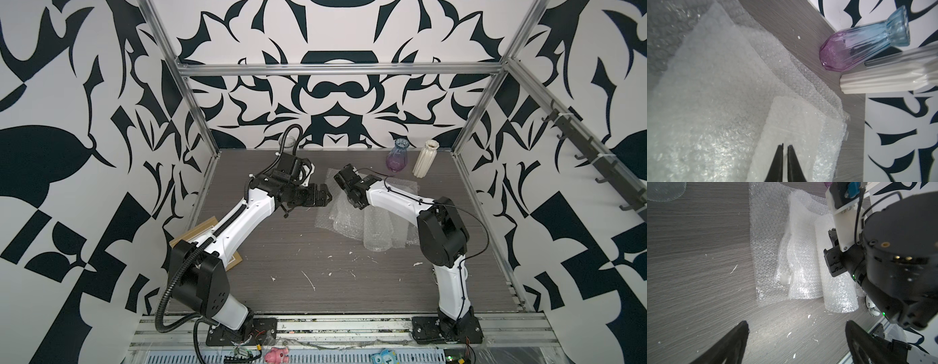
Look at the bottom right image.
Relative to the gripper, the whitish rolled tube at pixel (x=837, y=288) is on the right.
